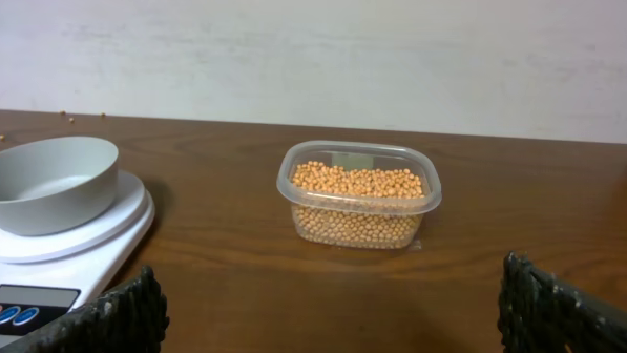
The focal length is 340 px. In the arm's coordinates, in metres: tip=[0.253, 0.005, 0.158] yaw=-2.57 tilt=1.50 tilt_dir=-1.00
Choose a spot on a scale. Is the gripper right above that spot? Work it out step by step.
Scale: at (55, 269)
Going straight down, the gripper lands: below the image
Offset right in the image ≈ -0.221 m
Offset up in the image ≈ 0.143 m
Image right, in the arm's axes = (cos(yaw), sin(yaw)) = (cos(-2.57), sin(-2.57)) = (-0.841, -0.541)
Image up, in the arm's axes = (-sin(yaw), cos(yaw)) = (0.541, -0.841)
Move = offset right · image right + offset up · image up = -0.221 · (-0.841, -0.541) + 0.143 · (0.541, -0.841) = (0.263, -0.001) m
Target = tip + move = (0.253, 0.005) + (0.263, -0.001) = (0.516, 0.004) m
Distance to move = √(0.263² + (-0.001)²) = 0.263 m
Lined up (within 0.02 m)? 0.263 ≥ 0.02, so no
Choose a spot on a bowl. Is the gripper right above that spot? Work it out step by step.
Bowl: at (51, 173)
Going straight down, the gripper lands: below the image
Offset right in the image ≈ -0.280 m
Offset up in the image ≈ 0.242 m
Image right, in the arm's axes = (cos(yaw), sin(yaw)) = (cos(-2.57), sin(-2.57)) = (-0.841, -0.541)
Image up, in the arm's axes = (-sin(yaw), cos(yaw)) = (0.541, -0.841)
Move = offset right · image right + offset up · image up = -0.280 · (-0.841, -0.541) + 0.242 · (0.541, -0.841) = (0.366, -0.052) m
Target = tip + move = (0.253, 0.005) + (0.366, -0.052) = (0.619, -0.047) m
Distance to move = √(0.366² + (-0.052)²) = 0.370 m
Lined up (within 0.02 m)? 0.370 ≥ 0.02, so no
